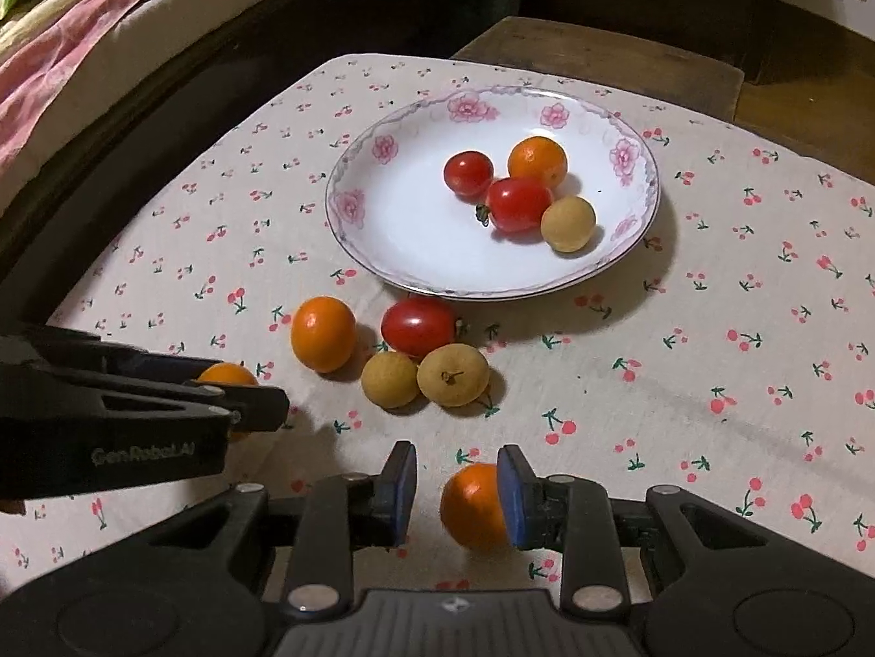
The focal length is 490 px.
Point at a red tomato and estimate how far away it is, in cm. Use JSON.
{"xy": [418, 324], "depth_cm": 21.9}
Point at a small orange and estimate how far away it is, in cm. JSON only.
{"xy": [473, 515], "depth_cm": 14.7}
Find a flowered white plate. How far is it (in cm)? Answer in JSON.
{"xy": [399, 235], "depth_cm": 26.9}
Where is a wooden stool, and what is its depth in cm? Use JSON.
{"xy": [613, 61], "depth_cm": 38.9}
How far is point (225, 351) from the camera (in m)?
0.254
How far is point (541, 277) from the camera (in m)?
0.237
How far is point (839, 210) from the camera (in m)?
0.241
